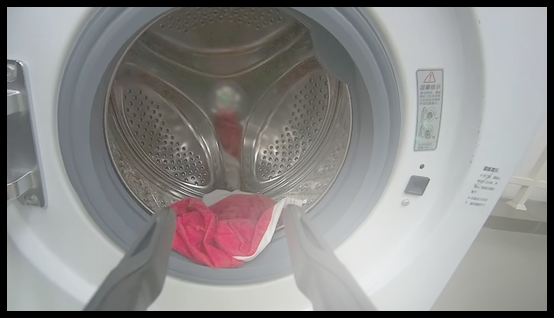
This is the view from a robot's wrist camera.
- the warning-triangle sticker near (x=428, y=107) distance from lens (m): 0.299
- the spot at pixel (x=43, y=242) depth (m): 0.268
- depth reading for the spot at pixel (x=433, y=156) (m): 0.321
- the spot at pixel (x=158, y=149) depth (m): 0.627
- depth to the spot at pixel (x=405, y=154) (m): 0.314
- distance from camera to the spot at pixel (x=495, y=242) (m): 1.310
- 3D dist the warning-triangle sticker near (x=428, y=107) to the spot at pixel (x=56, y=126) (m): 0.360
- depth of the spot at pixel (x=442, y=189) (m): 0.333
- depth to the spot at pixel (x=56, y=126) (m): 0.236
